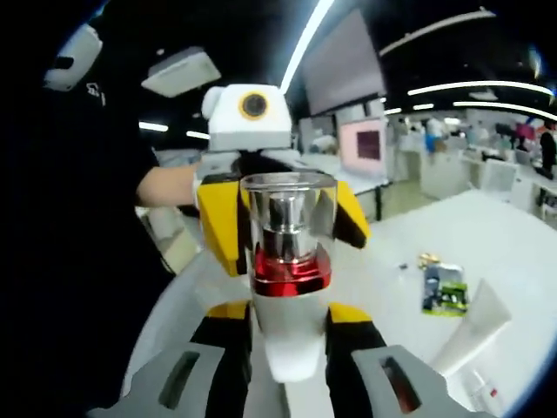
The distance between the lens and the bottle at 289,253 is 7.1 cm.
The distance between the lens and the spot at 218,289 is 28.8 cm.
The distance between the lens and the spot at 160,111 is 261.7 cm.
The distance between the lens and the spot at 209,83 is 240.6 cm.
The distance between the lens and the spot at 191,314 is 21.4 cm.
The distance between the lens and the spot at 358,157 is 73.3 cm.
